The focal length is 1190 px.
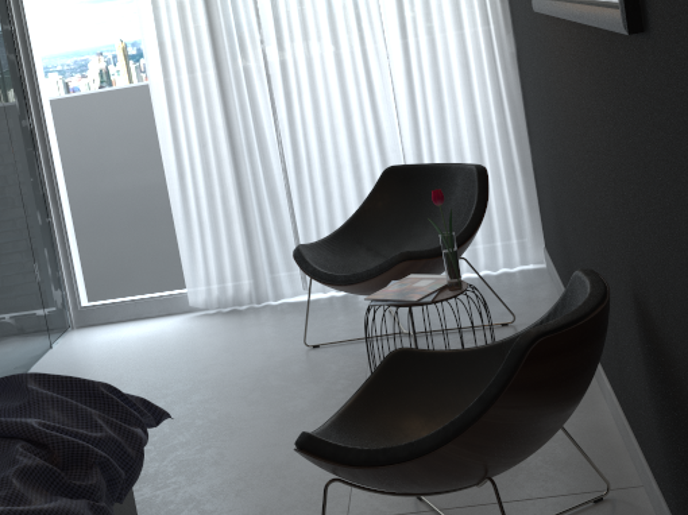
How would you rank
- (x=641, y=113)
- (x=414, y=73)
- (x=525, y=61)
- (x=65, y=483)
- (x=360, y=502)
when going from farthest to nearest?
(x=414, y=73) > (x=525, y=61) > (x=360, y=502) > (x=65, y=483) > (x=641, y=113)

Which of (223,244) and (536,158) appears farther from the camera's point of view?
(223,244)

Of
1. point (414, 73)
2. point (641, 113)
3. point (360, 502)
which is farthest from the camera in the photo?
point (414, 73)

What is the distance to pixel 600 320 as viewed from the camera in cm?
289

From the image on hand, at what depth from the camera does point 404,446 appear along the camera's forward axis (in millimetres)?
2817

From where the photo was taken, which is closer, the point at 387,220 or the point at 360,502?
the point at 360,502

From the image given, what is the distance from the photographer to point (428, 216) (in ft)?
17.7

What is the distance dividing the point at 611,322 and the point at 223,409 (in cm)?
169

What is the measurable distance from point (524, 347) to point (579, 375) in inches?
8.7

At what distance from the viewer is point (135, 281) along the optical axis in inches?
250

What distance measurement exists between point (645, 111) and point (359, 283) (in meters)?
2.50

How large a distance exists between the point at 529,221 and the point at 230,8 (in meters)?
1.85

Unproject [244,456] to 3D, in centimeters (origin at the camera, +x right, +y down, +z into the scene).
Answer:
(-34, 68, 419)

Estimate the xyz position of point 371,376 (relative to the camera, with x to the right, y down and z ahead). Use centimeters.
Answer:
(8, 34, 348)

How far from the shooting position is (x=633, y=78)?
8.31ft

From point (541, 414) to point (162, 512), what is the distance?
1.51m

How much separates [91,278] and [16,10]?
1.47 metres

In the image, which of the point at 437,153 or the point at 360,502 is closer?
the point at 360,502

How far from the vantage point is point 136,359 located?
559 cm

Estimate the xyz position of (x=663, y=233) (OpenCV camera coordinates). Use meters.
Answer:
(0.66, -0.05, 2.49)

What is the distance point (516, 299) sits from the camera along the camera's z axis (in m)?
5.55

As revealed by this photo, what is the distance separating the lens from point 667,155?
230cm

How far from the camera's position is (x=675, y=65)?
2.07 metres
